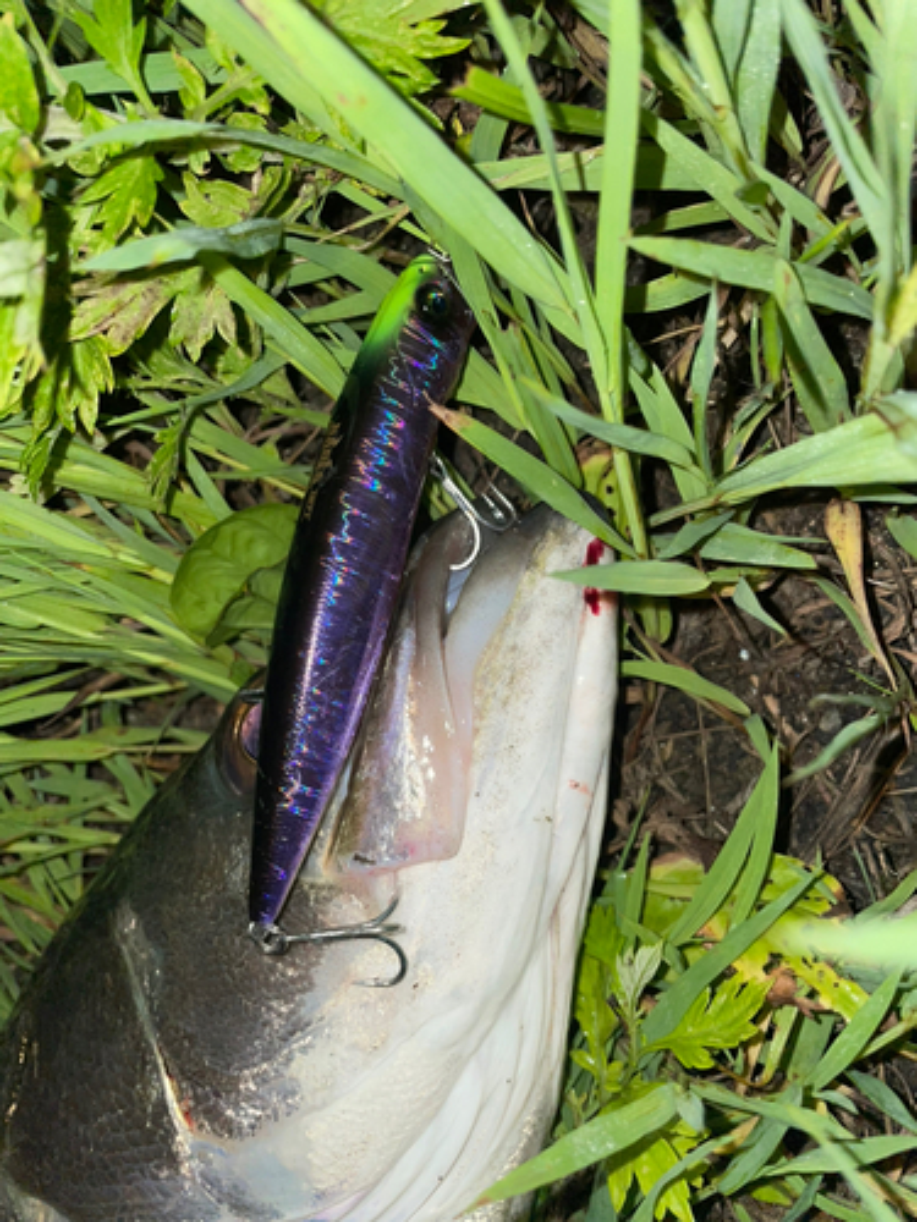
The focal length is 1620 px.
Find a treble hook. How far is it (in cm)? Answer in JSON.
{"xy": [348, 932], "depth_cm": 31.8}
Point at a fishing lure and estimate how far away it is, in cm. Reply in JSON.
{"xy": [348, 570], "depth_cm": 31.5}
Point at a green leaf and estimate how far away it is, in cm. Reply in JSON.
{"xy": [756, 272], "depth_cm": 29.3}
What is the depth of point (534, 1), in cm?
33.2
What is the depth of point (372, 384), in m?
0.322
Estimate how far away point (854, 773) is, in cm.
36.8
